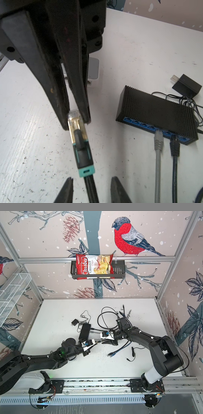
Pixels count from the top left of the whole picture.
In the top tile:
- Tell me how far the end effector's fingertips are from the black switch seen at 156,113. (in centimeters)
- About 18.8 cm
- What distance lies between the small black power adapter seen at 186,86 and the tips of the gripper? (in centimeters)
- About 30.7 cm
